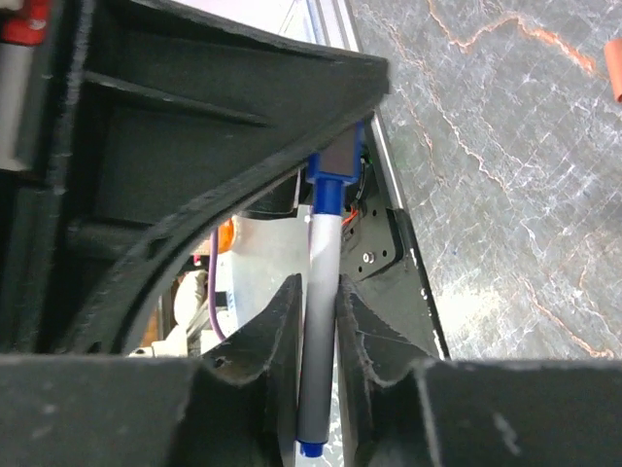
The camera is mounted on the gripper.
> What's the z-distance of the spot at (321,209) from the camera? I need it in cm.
approx. 12.6 cm
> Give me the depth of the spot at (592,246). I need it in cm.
approx. 22.2 cm
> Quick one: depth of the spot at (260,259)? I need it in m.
approx. 0.648 m
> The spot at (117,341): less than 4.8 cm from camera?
no
